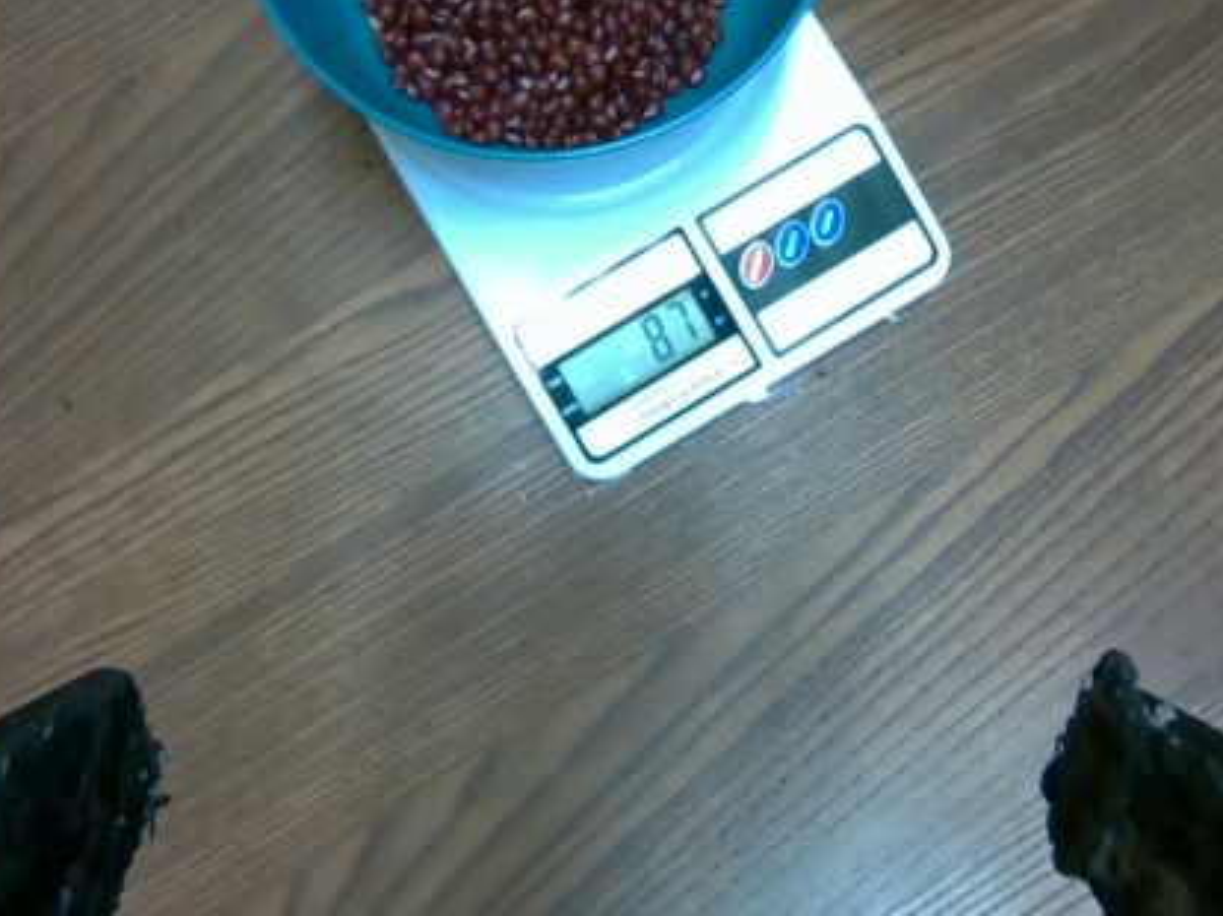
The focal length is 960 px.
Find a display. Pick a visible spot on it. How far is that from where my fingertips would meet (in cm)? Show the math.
Where the fingertips would meet: pixel (613, 726), depth ≈ 9.5 cm
Display: pixel (663, 335), depth ≈ 33.2 cm
Forward = object depth − fingertip depth = 33.2 − 9.5 = 23.7 cm
Right of the fingertips ≈ 1.5 cm
Down from the fingertips ≈ -5.1 cm
Straight-line distance = √(forward² + right² + down²) = √(23.7² + 1.5² + (-5.1)²) = 24.3 cm
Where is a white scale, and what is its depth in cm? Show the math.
Position in the image: (675, 264)
Edge pixels: (483, 313), (867, 97)
Size in the image = √((867 − 483)² + (313 − 97)²) = 441 px
Physical size ≈ 15.3 cm
Depth = focal length × physical size / size in the image = 960 × 15.3 / 441 = 33.3 cm
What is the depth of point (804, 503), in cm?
34.4
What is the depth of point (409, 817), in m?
0.337
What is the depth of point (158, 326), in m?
0.351
